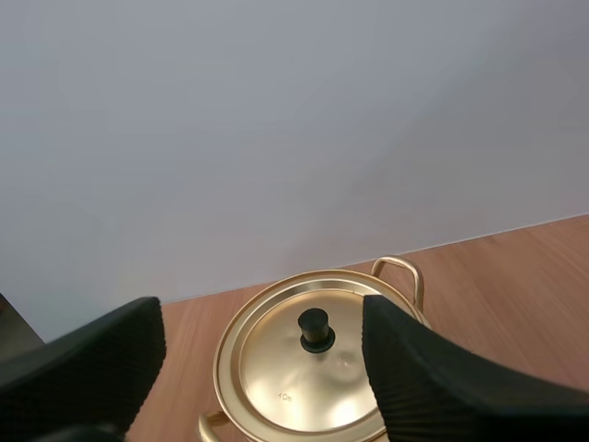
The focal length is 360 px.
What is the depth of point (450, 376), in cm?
6.5
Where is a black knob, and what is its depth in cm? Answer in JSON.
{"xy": [317, 338], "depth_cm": 26.7}
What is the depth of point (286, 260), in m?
0.474
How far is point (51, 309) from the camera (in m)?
0.501
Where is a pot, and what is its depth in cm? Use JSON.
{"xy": [291, 381], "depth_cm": 25.5}
